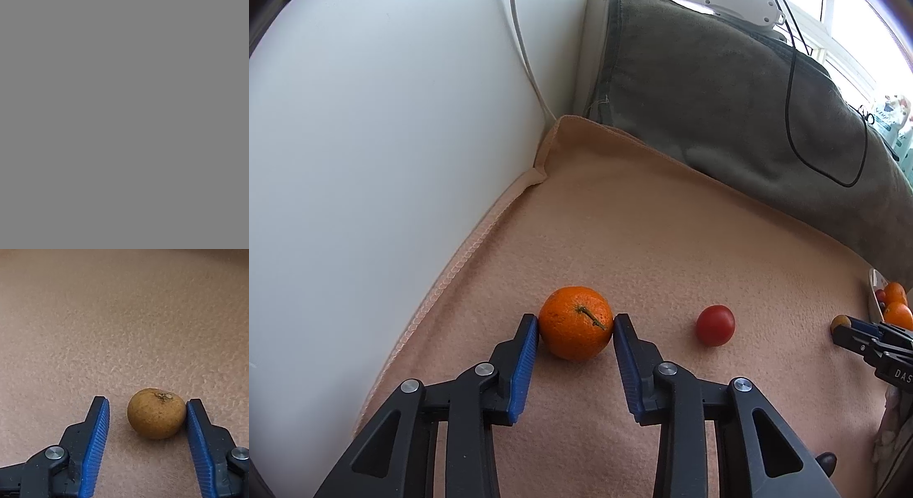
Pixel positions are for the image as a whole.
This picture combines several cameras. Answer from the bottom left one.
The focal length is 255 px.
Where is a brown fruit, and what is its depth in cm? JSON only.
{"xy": [156, 413], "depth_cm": 10.9}
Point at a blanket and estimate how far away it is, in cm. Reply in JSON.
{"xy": [184, 311], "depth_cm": 16.5}
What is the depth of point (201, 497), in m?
0.099
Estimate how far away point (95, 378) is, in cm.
14.9
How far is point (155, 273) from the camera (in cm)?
19.3
